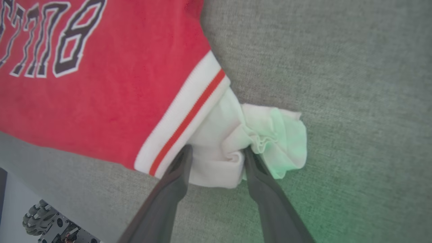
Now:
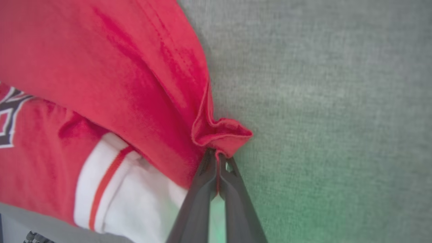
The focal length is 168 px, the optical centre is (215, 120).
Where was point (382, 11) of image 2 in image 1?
out of view
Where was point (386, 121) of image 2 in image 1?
out of view
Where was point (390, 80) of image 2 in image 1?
out of view
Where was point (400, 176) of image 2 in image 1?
out of view
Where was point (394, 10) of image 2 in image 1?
out of view
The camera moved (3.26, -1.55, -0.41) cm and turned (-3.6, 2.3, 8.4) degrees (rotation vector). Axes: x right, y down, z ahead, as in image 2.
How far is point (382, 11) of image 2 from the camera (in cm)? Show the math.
In image 1: out of view, so can't triangulate
Estimated depth ≈ 7.4 cm
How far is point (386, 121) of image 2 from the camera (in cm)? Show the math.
In image 1: out of view, so can't triangulate
Estimated depth ≈ 7.7 cm
